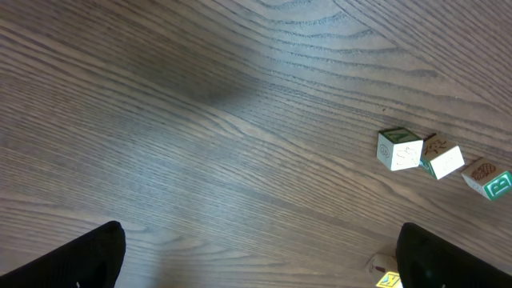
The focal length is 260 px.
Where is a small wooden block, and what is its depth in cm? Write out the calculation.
Position in the image: (442, 161)
Edge pixels: (429, 138), (449, 172)
Size in pixels = √((449 − 429)² + (172 − 138)²) = 39 px
Actual size ≈ 3.9 cm
Depth = focal length × actual size / size in pixels = 260 × 3.9 / 39 = 26.0 cm
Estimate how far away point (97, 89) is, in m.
0.22
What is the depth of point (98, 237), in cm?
8.0
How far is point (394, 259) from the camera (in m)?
0.36
